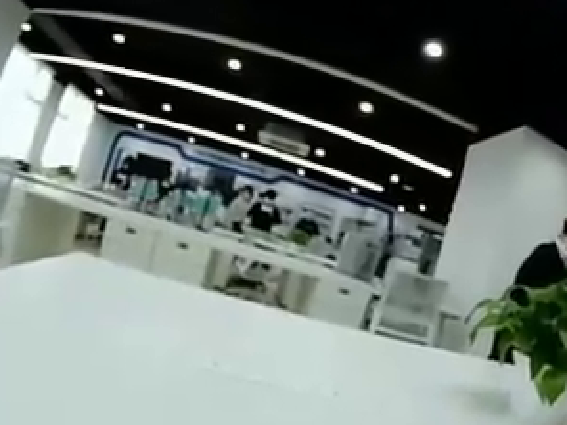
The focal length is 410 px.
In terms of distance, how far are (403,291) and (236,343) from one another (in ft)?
7.71

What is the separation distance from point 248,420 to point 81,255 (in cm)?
84.1

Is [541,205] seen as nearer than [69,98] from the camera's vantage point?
Yes

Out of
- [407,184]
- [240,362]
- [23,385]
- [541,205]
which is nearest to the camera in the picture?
[23,385]

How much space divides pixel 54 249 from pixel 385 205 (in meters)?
4.00

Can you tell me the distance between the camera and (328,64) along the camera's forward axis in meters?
3.72

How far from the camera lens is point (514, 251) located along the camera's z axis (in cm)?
283.1

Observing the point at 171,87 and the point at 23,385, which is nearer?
the point at 23,385

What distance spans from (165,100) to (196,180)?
130.7cm

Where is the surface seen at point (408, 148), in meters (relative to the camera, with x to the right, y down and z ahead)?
(1.588, -0.849, 4.979)

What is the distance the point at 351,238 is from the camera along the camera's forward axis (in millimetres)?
3566

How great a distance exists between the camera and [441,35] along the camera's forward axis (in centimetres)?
267.4

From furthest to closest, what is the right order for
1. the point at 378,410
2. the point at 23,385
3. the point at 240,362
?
the point at 240,362
the point at 378,410
the point at 23,385

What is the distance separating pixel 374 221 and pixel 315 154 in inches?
46.79

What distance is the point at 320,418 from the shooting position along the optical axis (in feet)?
1.63

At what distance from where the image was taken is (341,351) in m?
0.89

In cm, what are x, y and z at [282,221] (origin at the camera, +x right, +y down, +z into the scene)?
(-1.2, 11.4, 531.5)

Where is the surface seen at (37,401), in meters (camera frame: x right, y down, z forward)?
(-0.258, 0.179, 0.323)

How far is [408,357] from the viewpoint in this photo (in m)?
1.00

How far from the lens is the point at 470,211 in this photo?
11.398ft

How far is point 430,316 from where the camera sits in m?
2.83

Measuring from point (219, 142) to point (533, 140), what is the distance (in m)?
3.99

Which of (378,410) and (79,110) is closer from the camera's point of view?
(378,410)
